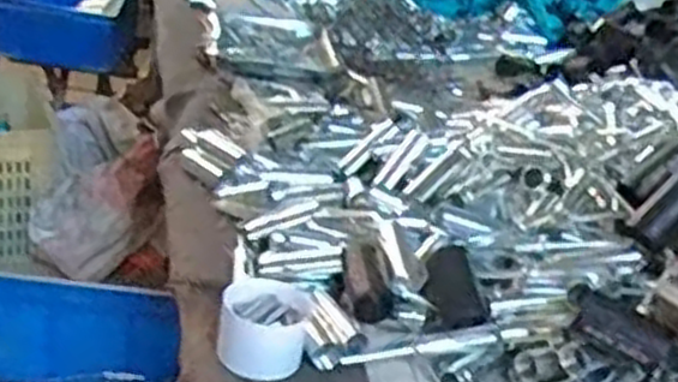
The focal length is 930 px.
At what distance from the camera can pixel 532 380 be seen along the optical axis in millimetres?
688

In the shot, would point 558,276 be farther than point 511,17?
No

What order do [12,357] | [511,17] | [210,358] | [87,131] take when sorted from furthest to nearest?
[87,131] > [511,17] > [12,357] > [210,358]

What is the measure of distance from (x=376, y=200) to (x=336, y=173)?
0.285 ft

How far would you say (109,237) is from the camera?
5.536ft

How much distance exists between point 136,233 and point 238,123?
76.1 centimetres

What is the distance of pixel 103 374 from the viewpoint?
1047 millimetres

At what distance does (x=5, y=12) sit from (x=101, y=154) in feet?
1.294

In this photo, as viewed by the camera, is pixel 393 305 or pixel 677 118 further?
pixel 677 118

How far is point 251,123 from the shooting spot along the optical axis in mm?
1012

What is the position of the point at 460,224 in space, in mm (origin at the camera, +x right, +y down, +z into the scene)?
(100, 28, 786)

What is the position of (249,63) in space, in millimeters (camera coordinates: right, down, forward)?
(-119, -167, 1224)

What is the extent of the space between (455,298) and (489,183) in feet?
0.474

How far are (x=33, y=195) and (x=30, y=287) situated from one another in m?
0.689

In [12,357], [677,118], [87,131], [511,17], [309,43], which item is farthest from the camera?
[87,131]

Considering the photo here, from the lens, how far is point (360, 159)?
933 millimetres

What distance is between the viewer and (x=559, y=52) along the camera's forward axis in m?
1.458

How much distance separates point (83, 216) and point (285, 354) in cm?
109.5

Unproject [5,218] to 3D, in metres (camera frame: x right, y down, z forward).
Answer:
(-0.619, 0.049, 1.673)

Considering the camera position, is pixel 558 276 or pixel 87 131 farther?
pixel 87 131

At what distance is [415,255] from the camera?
30.05 inches

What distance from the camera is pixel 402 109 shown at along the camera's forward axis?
1141mm

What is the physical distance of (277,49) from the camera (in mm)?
1324
